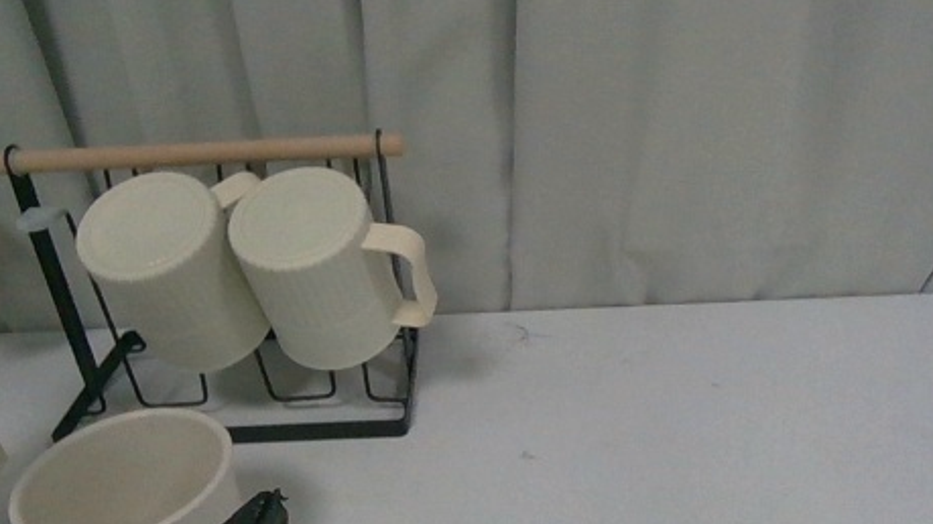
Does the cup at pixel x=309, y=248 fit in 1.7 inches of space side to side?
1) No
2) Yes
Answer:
1) No
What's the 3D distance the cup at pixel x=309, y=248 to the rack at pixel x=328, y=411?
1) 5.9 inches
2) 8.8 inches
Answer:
1) 5.9 inches
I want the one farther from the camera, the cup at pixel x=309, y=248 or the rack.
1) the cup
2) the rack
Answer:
2) the rack
